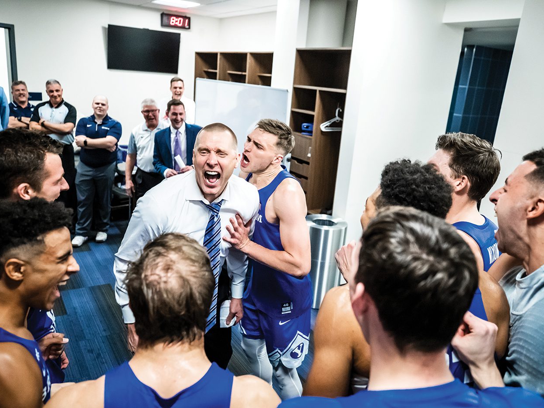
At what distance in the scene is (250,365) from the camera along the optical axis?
2.71 meters

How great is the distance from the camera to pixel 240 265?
82.1 inches

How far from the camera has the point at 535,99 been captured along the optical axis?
2.62 meters

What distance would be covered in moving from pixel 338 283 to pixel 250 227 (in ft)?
6.05

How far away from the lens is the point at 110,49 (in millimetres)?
7234

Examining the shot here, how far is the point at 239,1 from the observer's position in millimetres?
5937

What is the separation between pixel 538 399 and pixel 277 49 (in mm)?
4253

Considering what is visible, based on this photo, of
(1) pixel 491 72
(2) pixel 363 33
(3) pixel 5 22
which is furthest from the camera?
(3) pixel 5 22

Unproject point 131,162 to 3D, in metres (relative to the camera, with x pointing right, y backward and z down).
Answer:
(-1.56, -4.47, -0.46)

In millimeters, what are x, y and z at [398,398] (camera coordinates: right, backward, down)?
(215, -691, 331)

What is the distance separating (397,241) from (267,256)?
1277 millimetres

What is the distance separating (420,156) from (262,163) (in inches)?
87.6

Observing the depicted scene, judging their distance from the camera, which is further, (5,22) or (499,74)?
(5,22)

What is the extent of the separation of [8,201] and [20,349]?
425mm

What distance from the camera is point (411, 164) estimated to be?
1424 millimetres

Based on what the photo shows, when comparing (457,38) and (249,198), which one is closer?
(249,198)

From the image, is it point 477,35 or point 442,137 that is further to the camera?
point 477,35

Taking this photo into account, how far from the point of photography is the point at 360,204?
386 centimetres

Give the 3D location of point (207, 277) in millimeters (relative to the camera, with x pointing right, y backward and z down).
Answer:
(-158, -995, 181)

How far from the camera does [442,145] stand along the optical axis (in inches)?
83.3

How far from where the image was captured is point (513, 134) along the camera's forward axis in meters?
2.75

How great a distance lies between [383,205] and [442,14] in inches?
117

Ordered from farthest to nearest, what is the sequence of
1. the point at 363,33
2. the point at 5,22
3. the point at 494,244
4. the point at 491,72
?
the point at 5,22 > the point at 491,72 > the point at 363,33 > the point at 494,244
